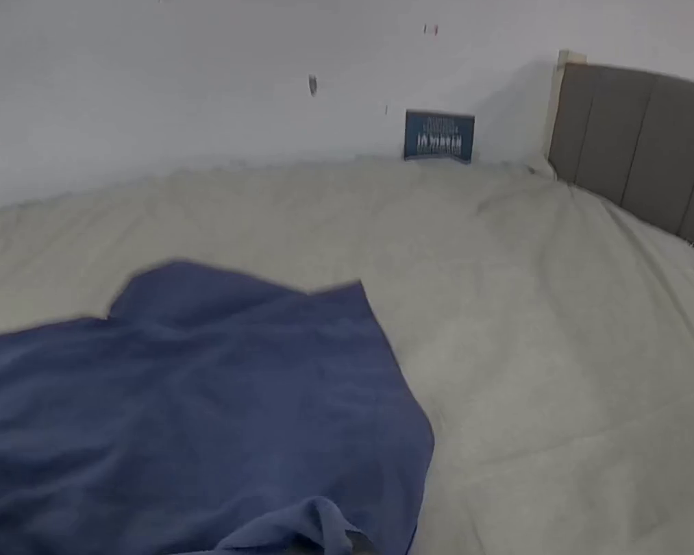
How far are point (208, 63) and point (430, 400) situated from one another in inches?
35.97

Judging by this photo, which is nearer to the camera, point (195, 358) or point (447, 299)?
point (195, 358)

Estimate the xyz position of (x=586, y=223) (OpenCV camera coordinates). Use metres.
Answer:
(0.355, -0.097, 0.519)

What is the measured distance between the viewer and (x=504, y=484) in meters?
0.18

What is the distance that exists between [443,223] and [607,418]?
32.2 cm

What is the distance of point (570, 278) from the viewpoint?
0.38 metres

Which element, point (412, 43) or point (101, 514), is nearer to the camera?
point (101, 514)

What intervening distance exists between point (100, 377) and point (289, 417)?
150 millimetres

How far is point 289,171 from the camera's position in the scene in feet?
2.56

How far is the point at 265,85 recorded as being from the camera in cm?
86.0

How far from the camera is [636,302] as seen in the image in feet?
1.11

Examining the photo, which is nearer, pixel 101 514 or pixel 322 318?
pixel 101 514

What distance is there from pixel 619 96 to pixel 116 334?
86.7 cm

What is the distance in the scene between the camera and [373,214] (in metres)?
0.52

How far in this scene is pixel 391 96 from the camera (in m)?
0.90

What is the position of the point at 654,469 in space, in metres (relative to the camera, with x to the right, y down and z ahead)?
(0.206, 0.112, 0.181)

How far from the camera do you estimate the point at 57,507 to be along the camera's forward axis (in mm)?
148

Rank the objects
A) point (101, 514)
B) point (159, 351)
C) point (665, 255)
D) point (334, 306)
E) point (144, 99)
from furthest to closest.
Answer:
point (144, 99) → point (665, 255) → point (334, 306) → point (159, 351) → point (101, 514)

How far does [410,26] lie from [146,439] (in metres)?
0.97

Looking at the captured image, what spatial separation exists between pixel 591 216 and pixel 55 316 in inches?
28.47

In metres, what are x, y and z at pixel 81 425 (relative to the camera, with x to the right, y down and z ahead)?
(-0.178, 0.089, 0.205)

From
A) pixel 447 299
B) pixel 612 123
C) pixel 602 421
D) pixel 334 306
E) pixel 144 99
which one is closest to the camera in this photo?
pixel 602 421

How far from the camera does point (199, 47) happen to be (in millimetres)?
796
